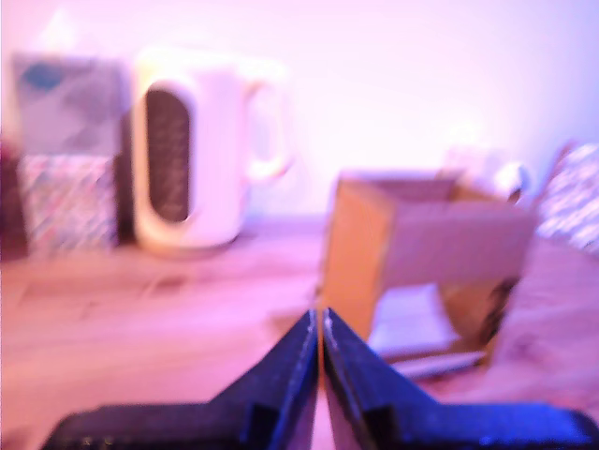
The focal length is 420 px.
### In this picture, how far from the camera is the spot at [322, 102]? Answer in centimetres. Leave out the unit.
71.8

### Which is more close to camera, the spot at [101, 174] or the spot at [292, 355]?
spot at [292, 355]

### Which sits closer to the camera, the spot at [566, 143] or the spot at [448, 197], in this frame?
spot at [448, 197]

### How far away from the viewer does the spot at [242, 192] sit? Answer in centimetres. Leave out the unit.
60.8

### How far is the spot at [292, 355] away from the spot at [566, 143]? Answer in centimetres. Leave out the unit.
92.2

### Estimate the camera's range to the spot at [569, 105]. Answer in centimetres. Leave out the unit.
85.9

